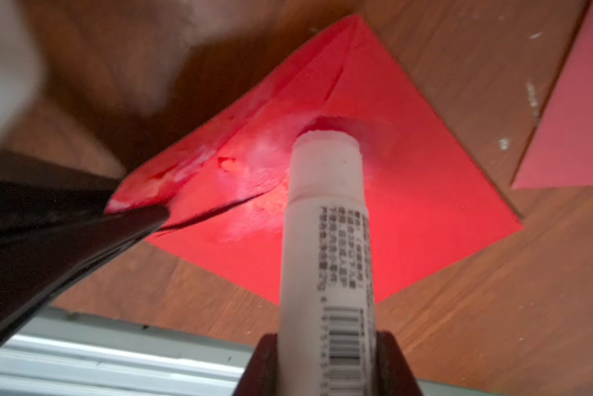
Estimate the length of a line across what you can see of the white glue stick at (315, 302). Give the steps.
Actual size: about 2.2 cm
Edge pixels: (280, 302), (373, 302)
Size in pixels = 373 - 280 = 93 px
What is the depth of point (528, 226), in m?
0.149
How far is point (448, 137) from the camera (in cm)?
11.8
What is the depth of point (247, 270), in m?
0.151
